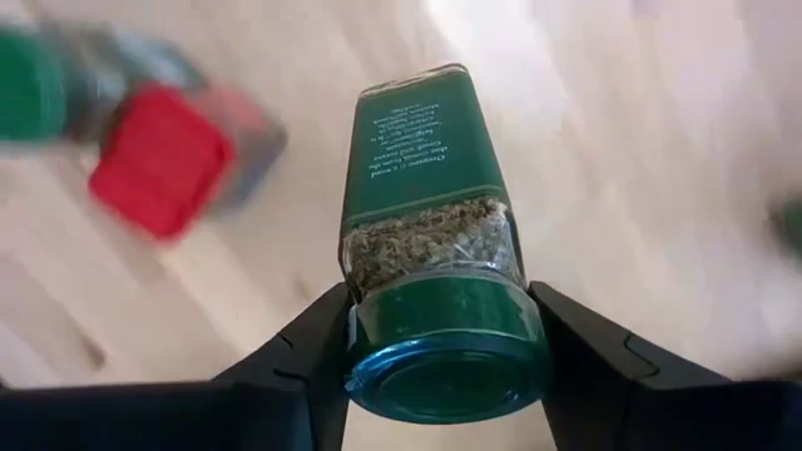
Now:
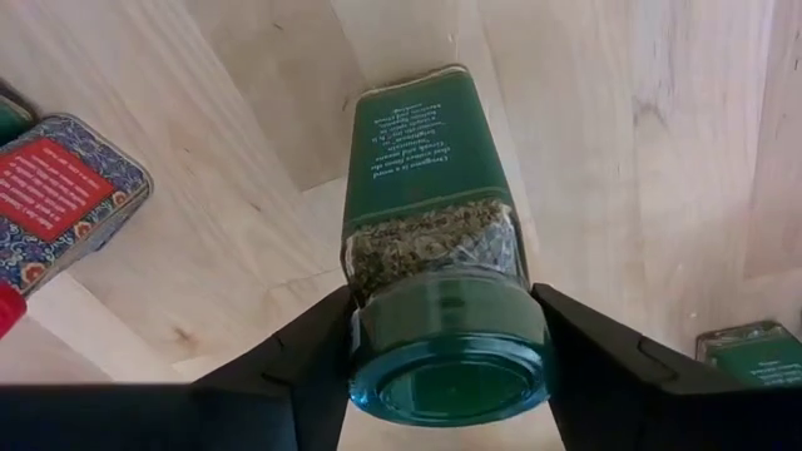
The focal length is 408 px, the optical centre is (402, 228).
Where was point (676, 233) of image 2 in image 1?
[701, 103]
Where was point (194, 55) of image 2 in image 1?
[321, 27]
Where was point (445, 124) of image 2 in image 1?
moved
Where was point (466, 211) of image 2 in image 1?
moved
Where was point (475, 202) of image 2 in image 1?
moved
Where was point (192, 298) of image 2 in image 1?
[310, 243]
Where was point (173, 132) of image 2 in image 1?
[305, 87]
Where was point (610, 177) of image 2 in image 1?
[629, 62]
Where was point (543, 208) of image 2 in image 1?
[583, 100]
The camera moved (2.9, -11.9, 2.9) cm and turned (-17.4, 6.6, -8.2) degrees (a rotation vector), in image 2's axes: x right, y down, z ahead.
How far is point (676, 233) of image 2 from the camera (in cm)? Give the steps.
In image 1: (701, 103)
Lens distortion: small
Without the rotation = (701, 103) rotated by (17.4, -6.6, 8.2) degrees = (691, 13)
Shift in y = 13 − 233 = -220 px
Pixels from centre = 13 − 228 = -215 px
Depth = (focal length × move down − pixels from centre × move ahead) ÷ shift = (408 × (-11.9) − (-215) × 2.9) ÷ (-220) = (-4855.2 − (-623.5)) ÷ (-220) = -4231.7 ÷ (-220) = 19.2 cm
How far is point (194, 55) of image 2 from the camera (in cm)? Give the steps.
In image 1: (321, 27)
Lens distortion: small
Without the rotation = (321, 27) rotated by (17.4, -6.6, 8.2) degrees = (293, -189)
Shift in y = -189 − 55 = -244 px
Pixels from centre = -189 − 228 = -417 px
Depth = (focal length × move down − pixels from centre × move ahead) ÷ shift = (408 × (-11.9) − (-417) × 2.9) ÷ (-244) = (-4855.2 − (-1209.3)) ÷ (-244) = -3645.9 ÷ (-244) = 14.9 cm
